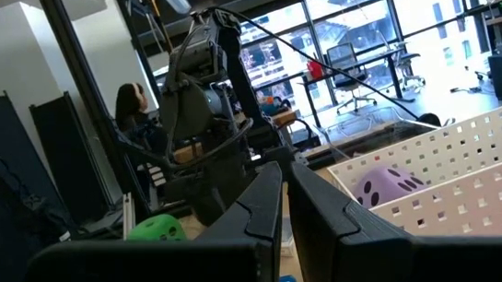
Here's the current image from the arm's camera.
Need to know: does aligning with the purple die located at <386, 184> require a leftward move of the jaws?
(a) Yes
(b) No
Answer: (b)
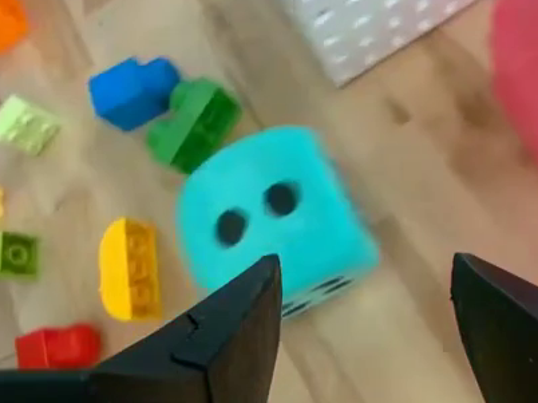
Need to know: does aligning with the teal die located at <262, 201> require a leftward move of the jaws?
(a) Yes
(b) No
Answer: (a)
